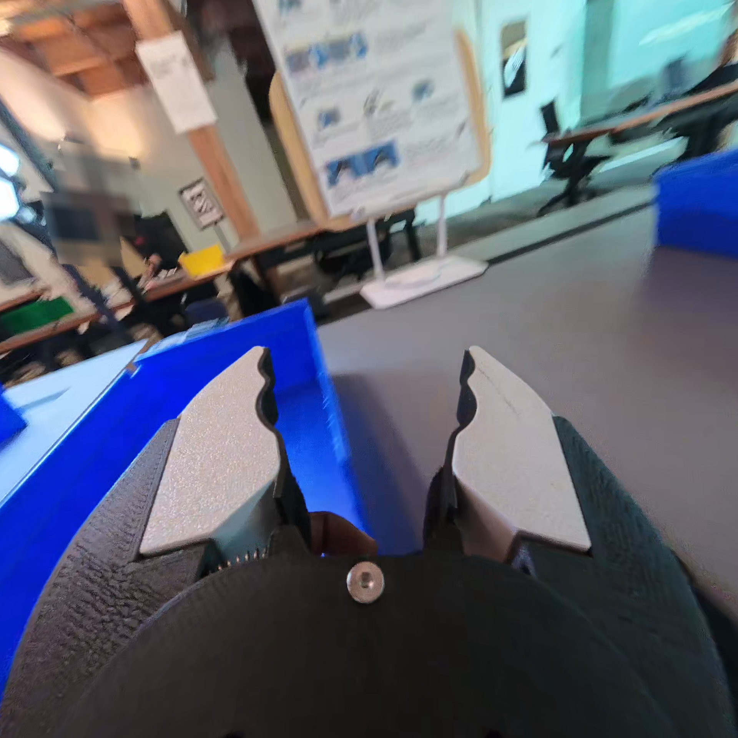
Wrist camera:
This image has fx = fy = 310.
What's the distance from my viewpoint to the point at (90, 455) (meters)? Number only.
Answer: 0.249
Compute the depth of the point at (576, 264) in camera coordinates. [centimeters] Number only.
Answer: 50.0
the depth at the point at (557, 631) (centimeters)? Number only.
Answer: 4.4
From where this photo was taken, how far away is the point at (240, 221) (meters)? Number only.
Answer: 2.445
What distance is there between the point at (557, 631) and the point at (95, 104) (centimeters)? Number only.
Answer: 758.3
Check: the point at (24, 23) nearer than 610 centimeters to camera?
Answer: Yes
